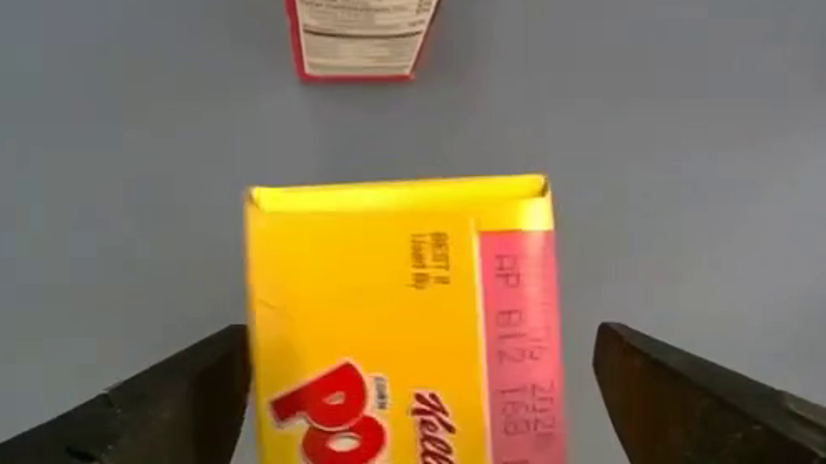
Question: Estimate the left/right move needed to align the gripper with the yellow box near (398, 380). Measure in cm. Just the number. Positive means right.
Answer: -0.8

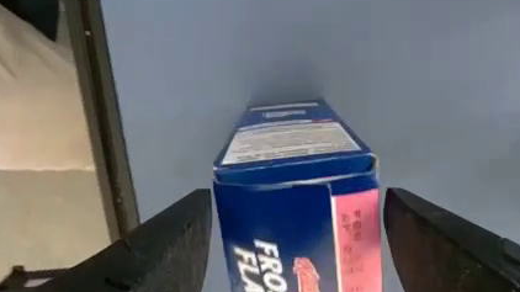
Question: Estimate the left/right move needed to align the gripper with the blue cereal box near (297, 229). Measure in cm. Just the number. Use signs: + is right.
Answer: -0.3

